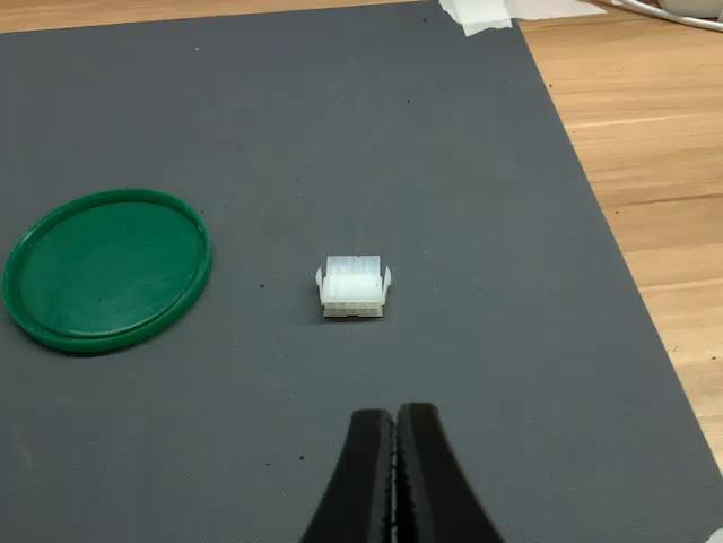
width (the small white boxy plastic terminal at (353, 289)): 0.031 metres.
estimated 3D distance, the round dark-green plastic lid at (114, 265) to the small white boxy plastic terminal at (353, 289): 0.108 metres.
the round dark-green plastic lid at (114, 265) depth: 0.303 metres.
